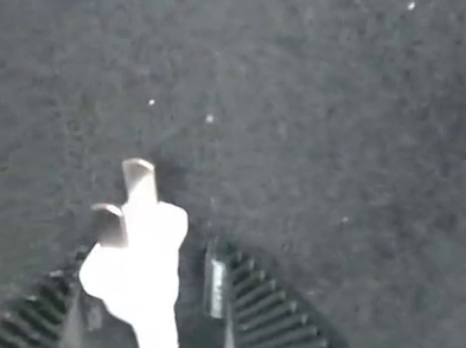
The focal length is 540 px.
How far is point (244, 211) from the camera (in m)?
0.114
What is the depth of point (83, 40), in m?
0.099
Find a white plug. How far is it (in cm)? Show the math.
Position in the image: (129, 271)
Endpoints: (85, 260), (177, 267)
Span in the image = √((177 − 85)² + (267 − 260)²) = 92 px
Real span ≈ 1.9 cm
Distance = focal length × real span ÷ span in the image = 540 × 1.9 ÷ 92 = 11.2 cm
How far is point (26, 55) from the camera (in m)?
0.099
